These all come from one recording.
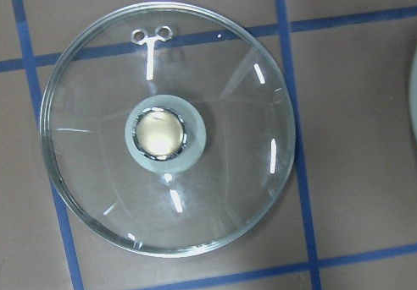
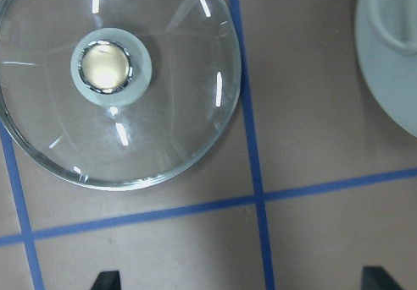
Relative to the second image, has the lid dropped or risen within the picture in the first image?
dropped
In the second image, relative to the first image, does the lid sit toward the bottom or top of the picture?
top
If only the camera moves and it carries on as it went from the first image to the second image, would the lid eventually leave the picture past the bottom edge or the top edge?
the top edge
